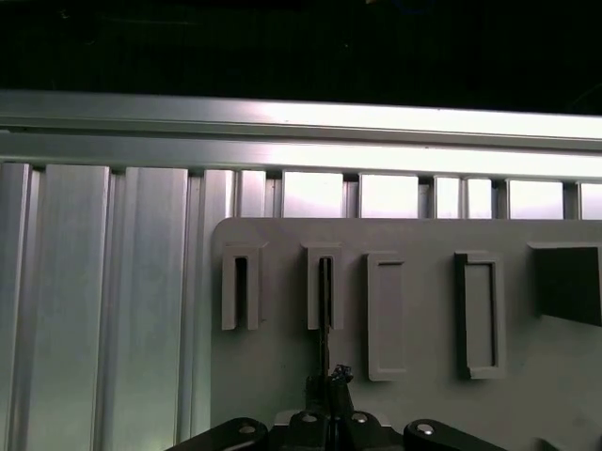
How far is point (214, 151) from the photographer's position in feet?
0.617

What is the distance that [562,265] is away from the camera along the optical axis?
16.9 centimetres

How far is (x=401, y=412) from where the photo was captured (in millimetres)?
180

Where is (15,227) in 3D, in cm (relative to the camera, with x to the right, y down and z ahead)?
(-13.9, -0.1, 18.1)

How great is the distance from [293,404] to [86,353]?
104 mm

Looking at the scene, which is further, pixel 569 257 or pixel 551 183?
pixel 551 183

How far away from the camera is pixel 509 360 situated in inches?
7.25

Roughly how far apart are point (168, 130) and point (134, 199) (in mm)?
39

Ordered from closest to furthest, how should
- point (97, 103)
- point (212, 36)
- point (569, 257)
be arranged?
point (569, 257) < point (97, 103) < point (212, 36)

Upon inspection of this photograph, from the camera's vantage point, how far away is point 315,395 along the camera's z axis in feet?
0.510

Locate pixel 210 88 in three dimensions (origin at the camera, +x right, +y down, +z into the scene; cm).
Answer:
(-23.2, -36.8, 96.1)

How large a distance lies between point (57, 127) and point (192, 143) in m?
0.067

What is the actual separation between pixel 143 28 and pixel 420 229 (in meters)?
1.056

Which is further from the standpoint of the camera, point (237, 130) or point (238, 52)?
point (238, 52)

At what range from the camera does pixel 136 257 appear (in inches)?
7.19

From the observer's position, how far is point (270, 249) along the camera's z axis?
0.595 ft

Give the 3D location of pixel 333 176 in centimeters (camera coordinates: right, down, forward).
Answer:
(1.7, -2.8, 19.1)

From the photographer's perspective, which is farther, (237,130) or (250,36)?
(250,36)

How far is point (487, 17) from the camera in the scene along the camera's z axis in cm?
102.4

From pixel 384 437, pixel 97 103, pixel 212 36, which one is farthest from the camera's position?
pixel 212 36

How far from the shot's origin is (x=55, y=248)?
0.181m

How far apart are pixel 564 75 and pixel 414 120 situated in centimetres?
113.5

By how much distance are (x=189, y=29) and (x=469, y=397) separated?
42.03 inches
